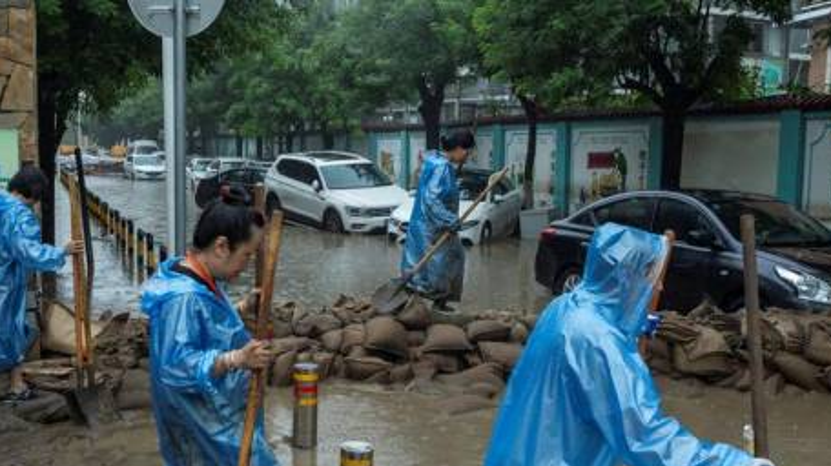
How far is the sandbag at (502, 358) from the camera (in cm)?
884.4
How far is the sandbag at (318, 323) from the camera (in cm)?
931.2
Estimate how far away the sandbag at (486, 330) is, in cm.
906.2
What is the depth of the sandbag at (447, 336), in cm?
893.8
